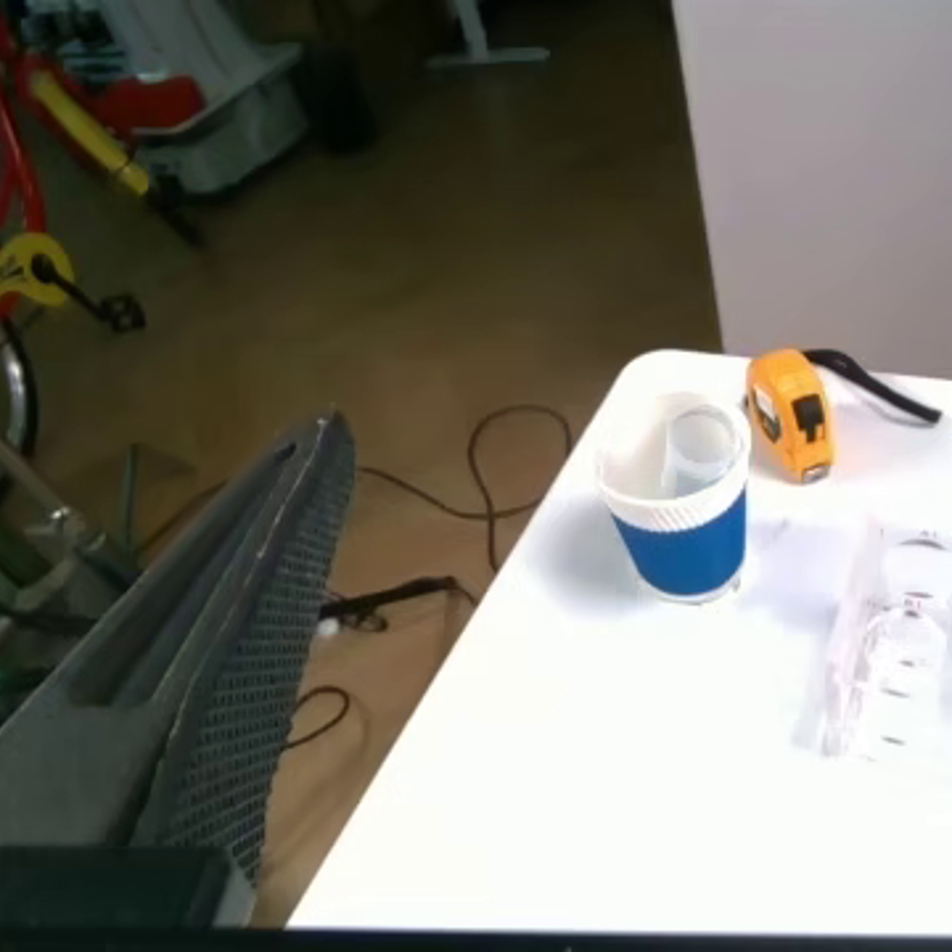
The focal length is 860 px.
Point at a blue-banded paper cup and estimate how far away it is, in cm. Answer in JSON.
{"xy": [675, 448], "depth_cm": 40.9}
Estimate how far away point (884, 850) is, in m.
0.341
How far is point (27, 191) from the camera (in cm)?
224.8
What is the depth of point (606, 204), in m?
2.273
